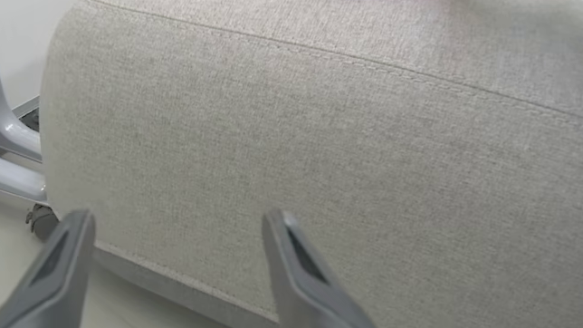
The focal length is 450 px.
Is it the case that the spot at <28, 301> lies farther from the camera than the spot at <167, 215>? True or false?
false

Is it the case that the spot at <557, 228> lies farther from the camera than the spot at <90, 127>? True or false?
false

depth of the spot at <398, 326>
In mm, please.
331mm

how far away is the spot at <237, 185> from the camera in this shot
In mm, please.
311mm

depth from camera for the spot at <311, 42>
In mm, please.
289mm

